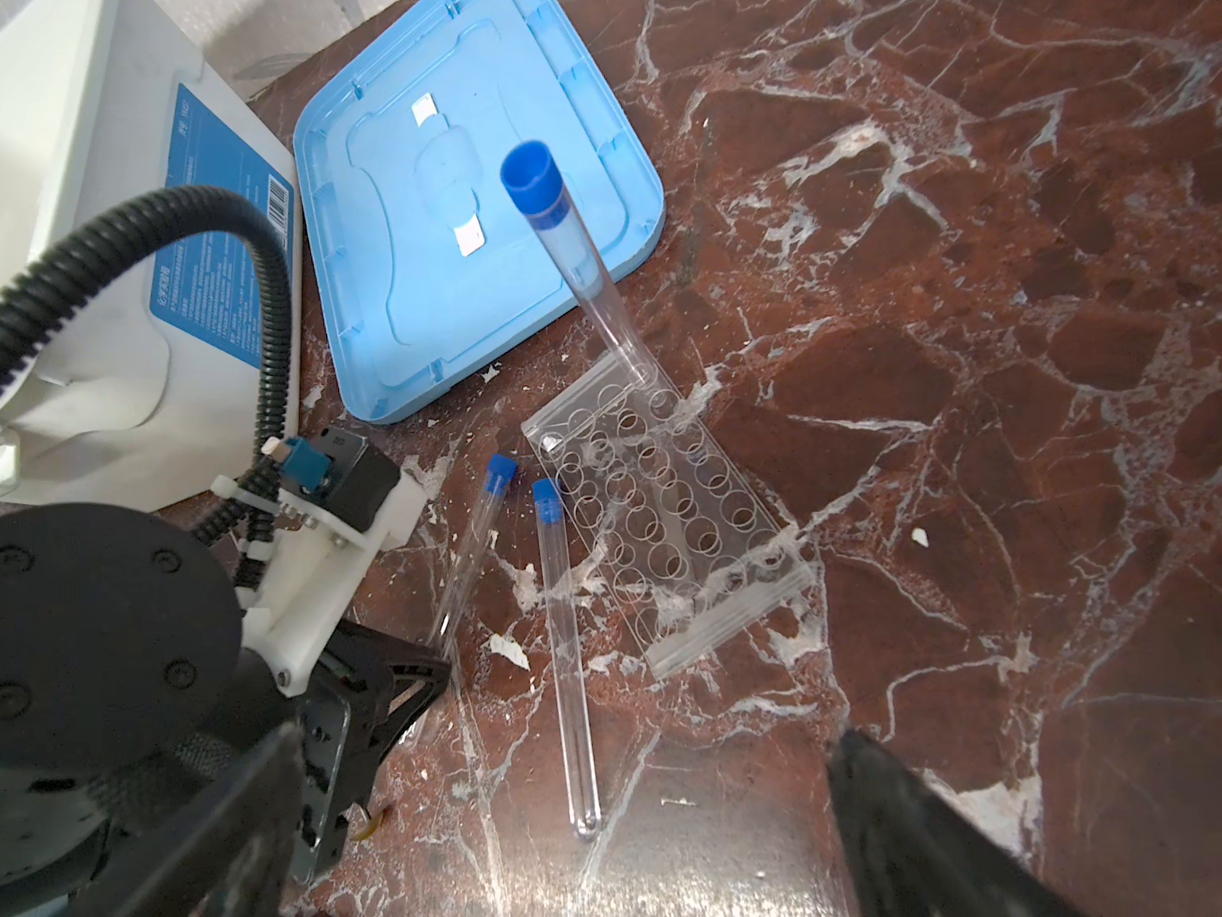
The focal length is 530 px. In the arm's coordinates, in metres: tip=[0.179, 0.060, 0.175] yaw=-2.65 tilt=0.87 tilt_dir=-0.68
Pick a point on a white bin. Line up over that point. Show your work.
White bin: at (90, 106)
Where the gripper would land: (708, 678)
Gap right in the picture ≈ -0.276 m
Gap up in the picture ≈ 0.276 m
Picture right, in the arm's axes = (cos(yaw), sin(yaw)) = (cos(-2.65), sin(-2.65)) = (-0.882, -0.472)
Picture up, in the arm's axes = (-sin(yaw), cos(yaw)) = (0.472, -0.882)
Move = gap right * picture right + gap up * picture up = -0.276 * (-0.882, -0.472) + 0.276 * (0.472, -0.882) = (0.374, -0.113) m
Goal = tip + move = (0.179, 0.060) + (0.374, -0.113) = (0.553, -0.053) m
Length of the move = sqrt(0.374^2 + (-0.113)^2) = 0.391 m
Lined up before the move (within 0.02 m)? 0.391 >= 0.02, so no
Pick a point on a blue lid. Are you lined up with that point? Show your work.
Blue lid: at (440, 282)
Where the gripper would land: (708, 678)
Gap right in the picture ≈ -0.162 m
Gap up in the picture ≈ 0.240 m
Picture right, in the arm's axes = (cos(yaw), sin(yaw)) = (cos(-2.65), sin(-2.65)) = (-0.882, -0.472)
Picture up, in the arm's axes = (-sin(yaw), cos(yaw)) = (0.472, -0.882)
Move = gap right * picture right + gap up * picture up = -0.162 * (-0.882, -0.472) + 0.240 * (0.472, -0.882) = (0.256, -0.135) m
Goal = tip + move = (0.179, 0.060) + (0.256, -0.135) = (0.435, -0.075) m
Length of the move = sqrt(0.256^2 + (-0.135)^2) = 0.289 m
Lined up (within 0.02 m)? 0.289 >= 0.02, so no
